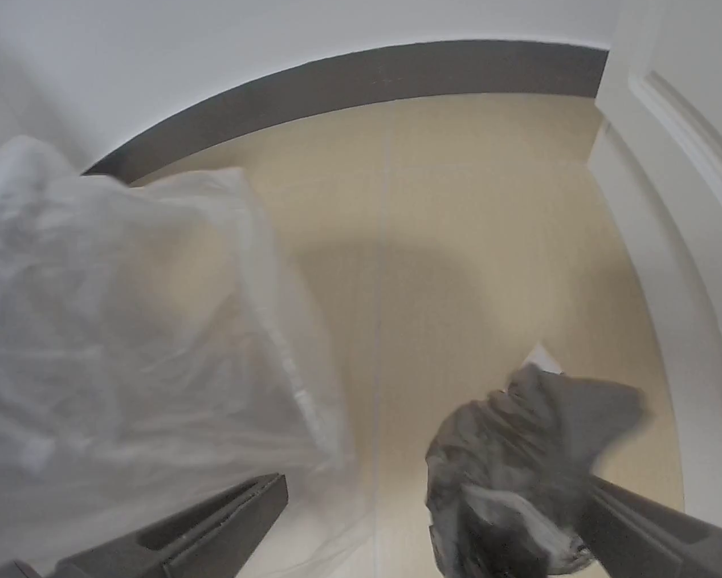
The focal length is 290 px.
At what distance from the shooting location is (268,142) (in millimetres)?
504

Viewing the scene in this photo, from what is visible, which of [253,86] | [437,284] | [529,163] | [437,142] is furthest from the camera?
[253,86]

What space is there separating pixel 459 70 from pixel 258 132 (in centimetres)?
36.9

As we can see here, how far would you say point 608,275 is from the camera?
226 mm

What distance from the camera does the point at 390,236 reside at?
0.316m

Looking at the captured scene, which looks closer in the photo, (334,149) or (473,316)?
(473,316)

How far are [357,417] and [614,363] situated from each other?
227 millimetres

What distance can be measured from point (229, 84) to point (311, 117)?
0.160m

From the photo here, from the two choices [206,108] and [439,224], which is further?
[206,108]

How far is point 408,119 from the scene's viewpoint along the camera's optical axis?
0.430m

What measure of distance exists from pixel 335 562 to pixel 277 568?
56 mm

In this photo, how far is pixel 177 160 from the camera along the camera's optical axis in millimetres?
598

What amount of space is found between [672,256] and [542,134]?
274mm

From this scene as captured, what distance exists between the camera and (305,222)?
1.198 ft

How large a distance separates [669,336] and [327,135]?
51.3 centimetres

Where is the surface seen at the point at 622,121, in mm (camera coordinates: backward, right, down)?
(-190, 229, -168)

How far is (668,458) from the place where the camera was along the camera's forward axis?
132mm

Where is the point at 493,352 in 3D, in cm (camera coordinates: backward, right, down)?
(-22.5, 10.9, 5.2)

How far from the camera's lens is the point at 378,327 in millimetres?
266

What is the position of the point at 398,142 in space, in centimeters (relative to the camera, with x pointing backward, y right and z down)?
(-40.2, 4.7, -20.8)

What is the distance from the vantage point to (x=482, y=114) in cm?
39.9

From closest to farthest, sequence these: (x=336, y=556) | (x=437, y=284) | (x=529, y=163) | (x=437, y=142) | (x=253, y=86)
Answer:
(x=336, y=556), (x=437, y=284), (x=529, y=163), (x=437, y=142), (x=253, y=86)
